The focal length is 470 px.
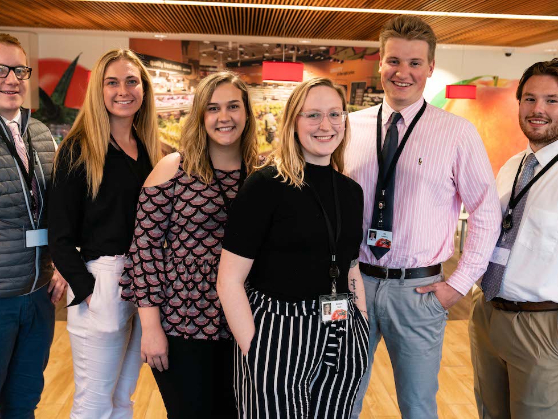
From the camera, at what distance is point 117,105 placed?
1.96 meters

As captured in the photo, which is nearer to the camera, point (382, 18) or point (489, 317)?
point (489, 317)

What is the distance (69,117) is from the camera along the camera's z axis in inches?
343

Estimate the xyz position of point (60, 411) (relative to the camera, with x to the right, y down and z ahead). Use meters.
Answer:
(-1.36, 1.25, 2.91)

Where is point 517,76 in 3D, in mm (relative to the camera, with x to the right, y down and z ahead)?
(4677, -2600, 9343)

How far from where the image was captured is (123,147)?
80.8 inches

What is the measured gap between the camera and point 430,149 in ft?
6.71

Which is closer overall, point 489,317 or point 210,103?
point 210,103

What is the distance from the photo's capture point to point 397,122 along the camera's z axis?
2.15 metres

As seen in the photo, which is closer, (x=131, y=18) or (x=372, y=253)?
(x=372, y=253)

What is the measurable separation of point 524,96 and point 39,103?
28.4 feet

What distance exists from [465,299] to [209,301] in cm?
451

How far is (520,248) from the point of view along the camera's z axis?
80.4 inches

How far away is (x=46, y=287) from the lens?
7.27ft

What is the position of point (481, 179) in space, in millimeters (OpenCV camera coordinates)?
(852, -124, 1999)

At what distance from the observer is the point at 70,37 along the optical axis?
337 inches

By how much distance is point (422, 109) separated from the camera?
84.0 inches

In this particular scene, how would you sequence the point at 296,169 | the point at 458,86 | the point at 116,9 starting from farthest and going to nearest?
the point at 458,86, the point at 116,9, the point at 296,169

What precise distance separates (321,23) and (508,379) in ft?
20.6

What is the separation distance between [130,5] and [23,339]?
556 cm

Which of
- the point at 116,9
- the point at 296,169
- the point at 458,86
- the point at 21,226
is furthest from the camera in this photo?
the point at 458,86

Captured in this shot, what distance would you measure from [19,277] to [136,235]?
2.23 ft

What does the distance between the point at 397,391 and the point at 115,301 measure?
130 centimetres
